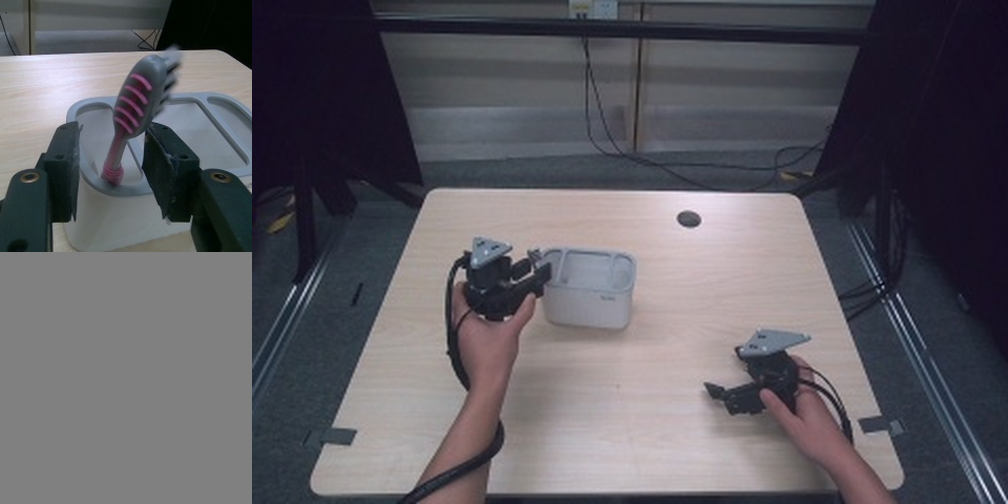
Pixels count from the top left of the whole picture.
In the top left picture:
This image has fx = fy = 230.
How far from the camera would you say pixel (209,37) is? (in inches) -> That's 54.1 inches.
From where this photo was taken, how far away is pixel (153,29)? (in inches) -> Approximately 72.1 inches.
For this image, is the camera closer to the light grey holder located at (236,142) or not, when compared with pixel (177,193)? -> no
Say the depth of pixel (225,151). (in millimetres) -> 188 millimetres or so.
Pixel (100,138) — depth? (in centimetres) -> 16.1 centimetres or so.
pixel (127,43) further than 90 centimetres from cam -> yes
